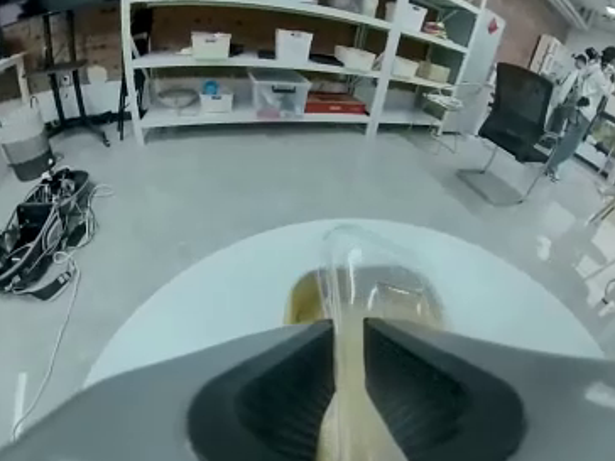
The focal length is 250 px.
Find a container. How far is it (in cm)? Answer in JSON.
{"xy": [279, 93], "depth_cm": 173.4}
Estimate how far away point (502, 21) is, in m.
2.248
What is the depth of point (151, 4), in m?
1.373
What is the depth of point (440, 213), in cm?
157.0
